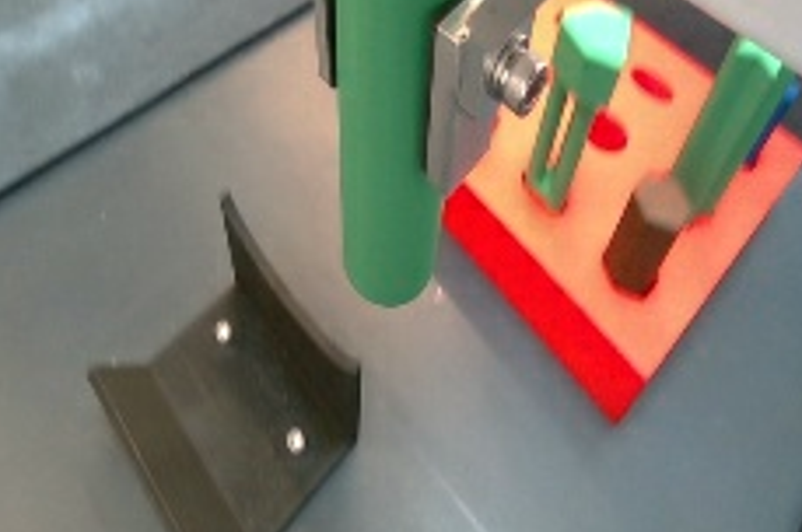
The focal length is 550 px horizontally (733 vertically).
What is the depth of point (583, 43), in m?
0.298
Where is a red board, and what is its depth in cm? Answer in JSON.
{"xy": [548, 264], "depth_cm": 35.0}
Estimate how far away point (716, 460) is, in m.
0.343
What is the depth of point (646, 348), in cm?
32.3
